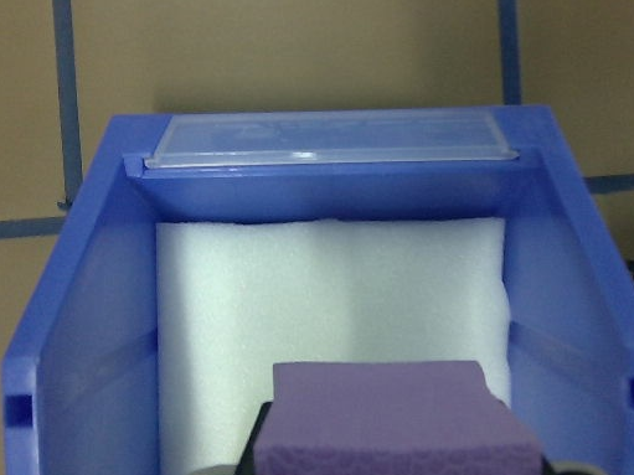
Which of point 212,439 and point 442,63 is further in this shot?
point 442,63

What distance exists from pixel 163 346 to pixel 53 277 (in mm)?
82

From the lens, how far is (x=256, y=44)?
31.3 centimetres

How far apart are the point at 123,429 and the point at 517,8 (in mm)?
288

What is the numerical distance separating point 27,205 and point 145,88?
3.58 inches

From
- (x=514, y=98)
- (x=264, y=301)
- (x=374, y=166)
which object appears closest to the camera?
(x=374, y=166)

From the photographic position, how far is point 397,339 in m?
0.278

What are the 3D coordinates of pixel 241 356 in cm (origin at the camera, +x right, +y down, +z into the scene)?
(-3.6, 5.8, 28.0)

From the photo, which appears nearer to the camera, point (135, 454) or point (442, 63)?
point (135, 454)

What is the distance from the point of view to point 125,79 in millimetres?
316

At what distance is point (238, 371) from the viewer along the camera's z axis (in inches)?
11.05

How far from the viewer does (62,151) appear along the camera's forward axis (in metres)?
0.318

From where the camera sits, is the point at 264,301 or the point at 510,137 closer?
the point at 510,137

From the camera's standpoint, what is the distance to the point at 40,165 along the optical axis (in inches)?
12.56

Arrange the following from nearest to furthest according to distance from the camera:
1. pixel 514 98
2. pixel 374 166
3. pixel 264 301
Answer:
1. pixel 374 166
2. pixel 264 301
3. pixel 514 98

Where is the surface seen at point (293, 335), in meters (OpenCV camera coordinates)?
(-0.011, 0.047, 0.280)

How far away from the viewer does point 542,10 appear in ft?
1.003

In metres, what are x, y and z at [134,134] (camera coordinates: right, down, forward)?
(-0.082, -0.046, 0.261)

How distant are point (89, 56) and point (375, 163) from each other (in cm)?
17.8

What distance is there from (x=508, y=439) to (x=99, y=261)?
0.169m

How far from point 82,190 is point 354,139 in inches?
4.54

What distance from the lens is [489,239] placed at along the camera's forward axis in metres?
0.276

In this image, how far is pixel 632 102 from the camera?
0.305 m
